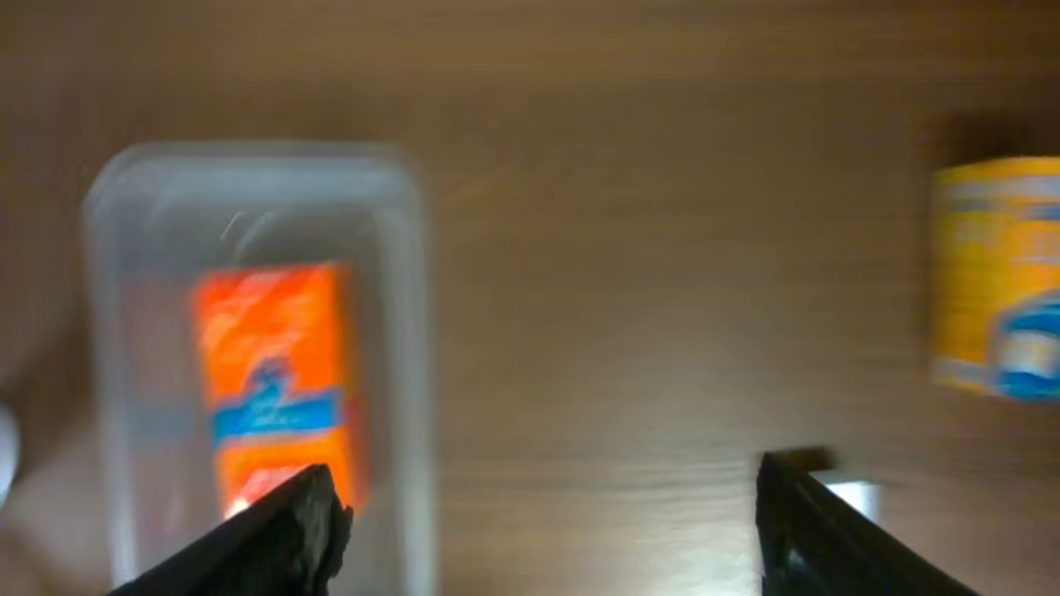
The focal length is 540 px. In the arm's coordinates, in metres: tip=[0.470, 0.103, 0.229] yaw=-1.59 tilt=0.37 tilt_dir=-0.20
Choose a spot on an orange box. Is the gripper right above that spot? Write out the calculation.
Orange box: pixel (285, 404)
Going straight down, the gripper lands at: (500, 327)
Gap right in the image ~ -0.113 m
Gap up in the image ~ -0.035 m
Image right, in the arm's axes = (cos(yaw), sin(yaw)) = (cos(-1.59), sin(-1.59)) = (-0.019, -1.000)
Image up, in the arm's axes = (-sin(yaw), cos(yaw)) = (1.000, -0.019)
Move = gap right * image right + gap up * image up = -0.113 * (-0.019, -1.000) + (-0.035) * (1.000, -0.019) = (-0.033, 0.114) m
New position = tip + move = (0.470, 0.103) + (-0.033, 0.114) = (0.437, 0.217) m
Length of the move = sqrt((-0.033)**2 + 0.114**2) = 0.119 m
Lined up (within 0.02 m)? 0.119 >= 0.02, so no
